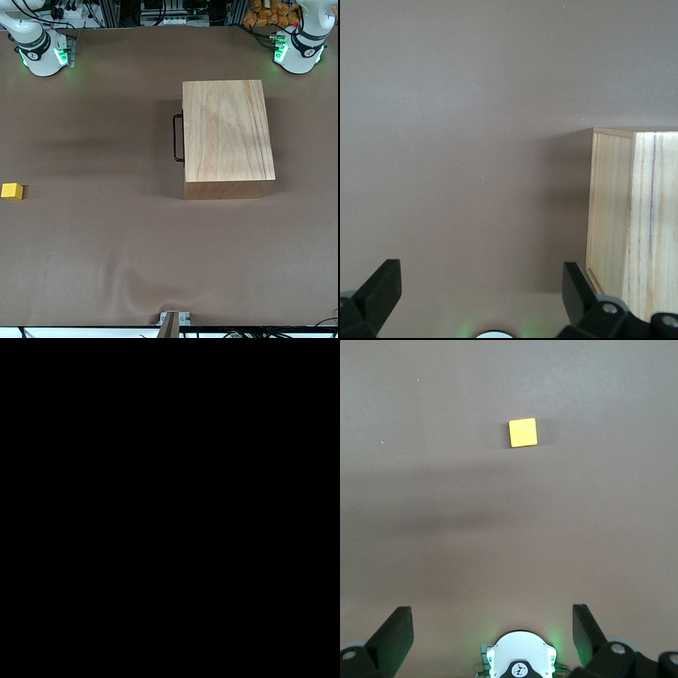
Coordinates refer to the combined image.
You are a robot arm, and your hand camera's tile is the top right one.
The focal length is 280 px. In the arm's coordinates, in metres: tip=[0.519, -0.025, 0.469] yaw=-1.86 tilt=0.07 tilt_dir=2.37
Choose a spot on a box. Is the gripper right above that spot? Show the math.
Box: at (654, 227)
Spot straight below the gripper: (502, 169)
Offset right in the image ≈ 0.242 m
Offset up in the image ≈ -0.067 m
Image right, in the arm's axes = (cos(yaw), sin(yaw)) = (cos(-1.86), sin(-1.86)) = (-0.285, -0.958)
Image up, in the arm's axes = (-sin(yaw), cos(yaw)) = (0.958, -0.285)
Move = offset right * image right + offset up * image up = 0.242 * (-0.285, -0.958) + (-0.067) * (0.958, -0.285) = (-0.133, -0.213) m
New position = tip + move = (0.519, -0.025) + (-0.133, -0.213) = (0.386, -0.238) m
Length of the move = sqrt((-0.133)^2 + (-0.213)^2) = 0.251 m
Lined up (within 0.02 m)? 0.251 >= 0.02, so no
